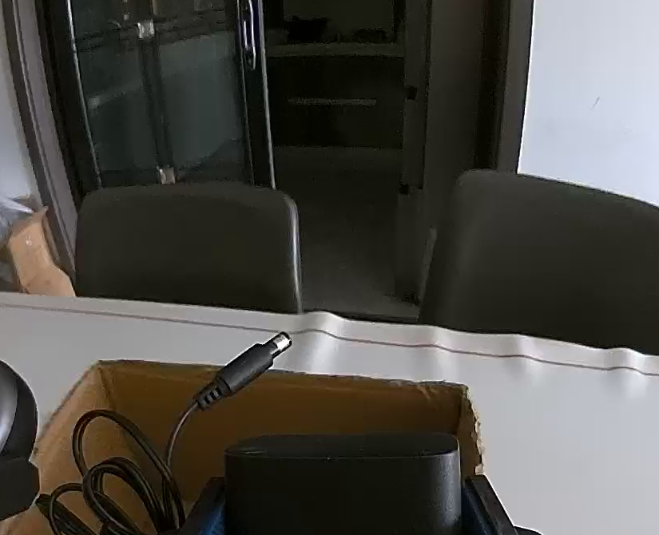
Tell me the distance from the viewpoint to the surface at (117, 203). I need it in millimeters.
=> Around 666 millimeters
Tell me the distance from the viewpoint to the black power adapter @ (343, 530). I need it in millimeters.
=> Around 88 millimeters
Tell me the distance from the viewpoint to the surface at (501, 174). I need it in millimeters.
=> Around 684 millimeters
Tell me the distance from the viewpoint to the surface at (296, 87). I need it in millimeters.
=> Around 3144 millimeters
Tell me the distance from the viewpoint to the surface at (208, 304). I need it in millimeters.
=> Around 640 millimeters
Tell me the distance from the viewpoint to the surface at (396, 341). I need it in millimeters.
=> Around 531 millimeters
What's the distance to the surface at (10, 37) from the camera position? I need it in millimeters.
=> Around 1281 millimeters
